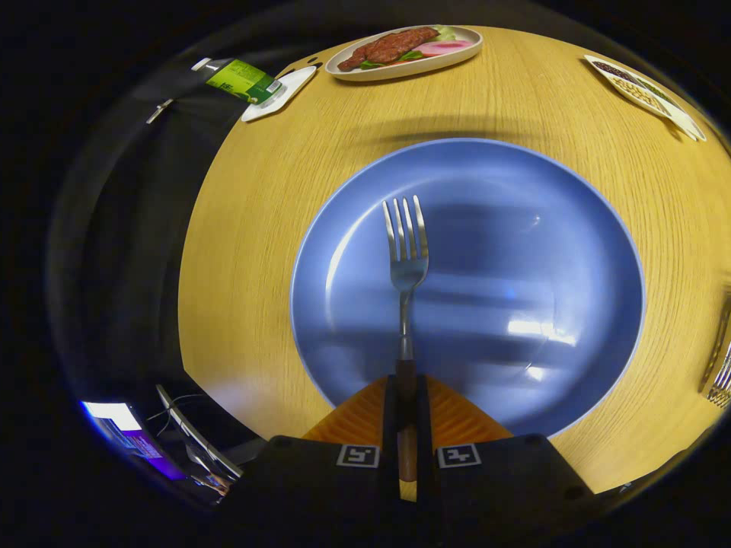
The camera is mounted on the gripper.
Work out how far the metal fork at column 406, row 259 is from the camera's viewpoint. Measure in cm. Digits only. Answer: 14.5
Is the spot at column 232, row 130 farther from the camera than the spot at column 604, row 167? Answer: yes
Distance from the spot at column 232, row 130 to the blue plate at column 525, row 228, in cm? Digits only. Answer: 53.4
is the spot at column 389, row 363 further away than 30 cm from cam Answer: no
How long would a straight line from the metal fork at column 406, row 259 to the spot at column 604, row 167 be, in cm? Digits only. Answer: 16.4
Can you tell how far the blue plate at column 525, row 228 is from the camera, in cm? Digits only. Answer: 11.8
